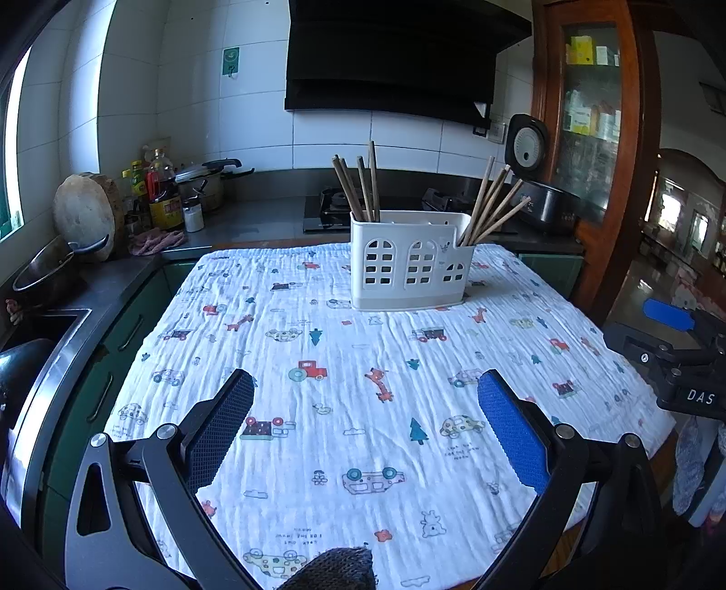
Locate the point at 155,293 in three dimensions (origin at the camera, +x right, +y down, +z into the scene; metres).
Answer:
(-0.600, 0.000, 0.632)

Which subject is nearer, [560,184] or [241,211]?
[241,211]

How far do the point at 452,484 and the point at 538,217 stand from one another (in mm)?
1088

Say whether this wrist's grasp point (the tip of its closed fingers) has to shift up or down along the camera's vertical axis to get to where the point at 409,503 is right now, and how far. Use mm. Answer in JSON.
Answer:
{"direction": "down", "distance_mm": 149}

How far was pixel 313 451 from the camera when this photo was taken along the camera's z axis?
0.234 metres

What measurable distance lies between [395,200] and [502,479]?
1.087m

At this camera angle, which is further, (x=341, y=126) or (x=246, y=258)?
(x=341, y=126)

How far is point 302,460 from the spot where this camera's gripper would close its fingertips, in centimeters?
16.6

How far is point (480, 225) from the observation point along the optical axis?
38.8 cm

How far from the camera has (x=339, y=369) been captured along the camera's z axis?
0.330 meters

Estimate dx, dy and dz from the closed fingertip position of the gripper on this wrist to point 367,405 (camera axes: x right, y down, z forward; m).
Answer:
(0.002, 0.087, 0.156)

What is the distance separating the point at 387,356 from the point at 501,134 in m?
1.342

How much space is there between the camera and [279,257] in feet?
1.941

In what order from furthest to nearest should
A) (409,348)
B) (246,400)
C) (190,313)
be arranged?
1. (190,313)
2. (409,348)
3. (246,400)

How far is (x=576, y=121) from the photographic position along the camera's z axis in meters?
0.860

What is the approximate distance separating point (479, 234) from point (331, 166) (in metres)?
0.915

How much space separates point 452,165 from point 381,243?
1.056 metres

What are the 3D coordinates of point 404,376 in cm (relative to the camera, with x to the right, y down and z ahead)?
(4.6, 10.0, 32.5)

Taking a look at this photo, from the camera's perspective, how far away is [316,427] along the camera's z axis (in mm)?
260

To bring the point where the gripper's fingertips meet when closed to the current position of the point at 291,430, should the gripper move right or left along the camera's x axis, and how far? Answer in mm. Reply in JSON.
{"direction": "left", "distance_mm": 75}

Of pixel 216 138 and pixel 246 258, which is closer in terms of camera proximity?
pixel 246 258

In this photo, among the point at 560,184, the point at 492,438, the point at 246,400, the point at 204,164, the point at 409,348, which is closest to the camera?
the point at 246,400

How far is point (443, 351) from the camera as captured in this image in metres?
0.363

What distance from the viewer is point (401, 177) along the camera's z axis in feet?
3.852

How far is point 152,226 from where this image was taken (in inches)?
28.60

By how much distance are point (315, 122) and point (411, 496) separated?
1.231 meters

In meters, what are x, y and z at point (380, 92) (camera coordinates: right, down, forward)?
(0.059, -0.818, 0.928)
